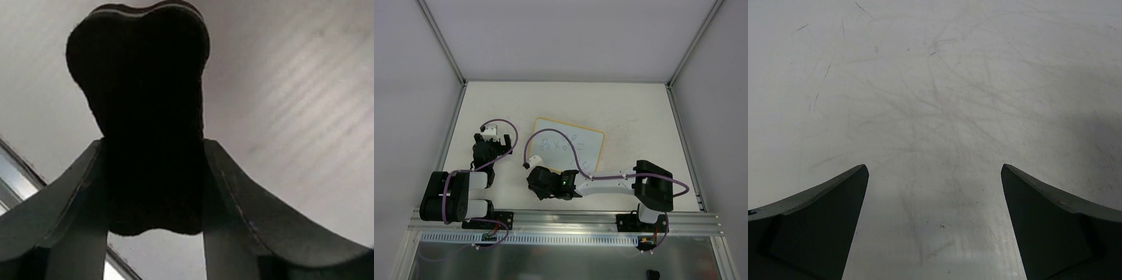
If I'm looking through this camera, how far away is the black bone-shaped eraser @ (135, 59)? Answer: About 129 millimetres.
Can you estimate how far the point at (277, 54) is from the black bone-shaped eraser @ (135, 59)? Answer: About 81 millimetres.
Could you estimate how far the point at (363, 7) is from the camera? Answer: About 184 millimetres.
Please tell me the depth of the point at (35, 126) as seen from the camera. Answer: About 209 millimetres.
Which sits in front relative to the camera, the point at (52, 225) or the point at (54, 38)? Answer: The point at (52, 225).
